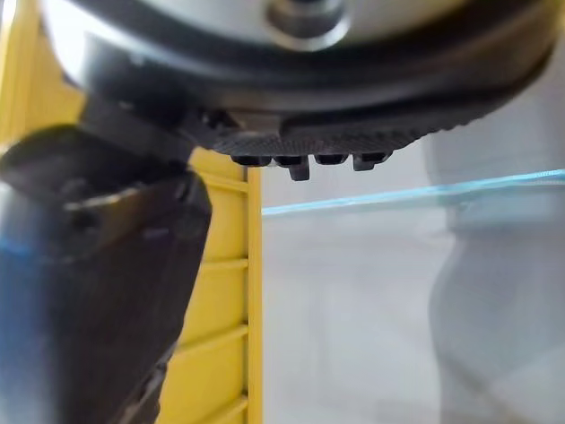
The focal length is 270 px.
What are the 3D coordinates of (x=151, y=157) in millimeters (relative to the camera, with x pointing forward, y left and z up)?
(56, 26, 11)

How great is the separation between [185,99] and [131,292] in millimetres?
39

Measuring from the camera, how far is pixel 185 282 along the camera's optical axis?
0.232ft

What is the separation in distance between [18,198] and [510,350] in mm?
988

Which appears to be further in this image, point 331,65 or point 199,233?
point 199,233

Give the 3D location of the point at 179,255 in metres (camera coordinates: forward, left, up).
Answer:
(0.065, 0.024, -0.011)

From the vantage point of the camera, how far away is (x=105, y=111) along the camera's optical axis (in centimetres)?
5.2

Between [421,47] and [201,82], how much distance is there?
3.8 centimetres

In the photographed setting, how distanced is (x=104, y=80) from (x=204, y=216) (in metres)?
0.034

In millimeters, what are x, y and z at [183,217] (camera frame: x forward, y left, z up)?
(63, 23, -1)

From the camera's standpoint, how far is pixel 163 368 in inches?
2.91

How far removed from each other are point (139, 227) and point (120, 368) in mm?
34

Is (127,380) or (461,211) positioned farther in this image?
(461,211)

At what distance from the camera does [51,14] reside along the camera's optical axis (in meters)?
0.044

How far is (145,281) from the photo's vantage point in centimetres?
5.7

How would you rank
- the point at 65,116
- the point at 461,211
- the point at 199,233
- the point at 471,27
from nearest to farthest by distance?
the point at 471,27, the point at 199,233, the point at 65,116, the point at 461,211

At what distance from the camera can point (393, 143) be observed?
0.231ft

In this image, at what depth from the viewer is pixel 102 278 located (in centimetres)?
4.8

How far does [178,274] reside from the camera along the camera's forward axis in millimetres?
67

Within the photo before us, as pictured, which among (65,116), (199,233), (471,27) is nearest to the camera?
(471,27)

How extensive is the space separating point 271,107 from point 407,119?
3.0 cm

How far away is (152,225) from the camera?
0.055 meters
